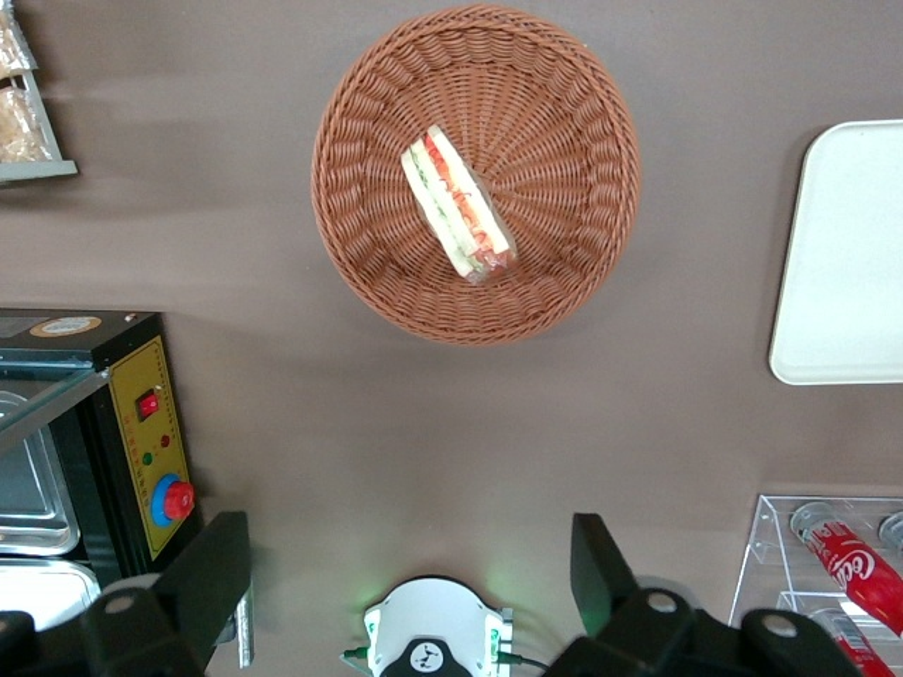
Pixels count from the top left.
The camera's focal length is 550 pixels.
side-to-side offset of the round reddish-brown basket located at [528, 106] from fingertips
Roughly is fine. Answer in a sentence.
Answer:
Laterally, the round reddish-brown basket lies away from the gripper tips by 8 cm to the right.
Along the gripper's pointing direction, would the round reddish-brown basket lie beyond a 55 cm advance? (Y/N)
Answer:
N
Vertically, in the tool's frame, how far is it from the tool tip's line to the round reddish-brown basket? Roughly is fine. Answer in a sentence.
Answer:
Measured in the wrist cam image, the round reddish-brown basket's vertical distance from the end effector's aim line is 21 cm up.
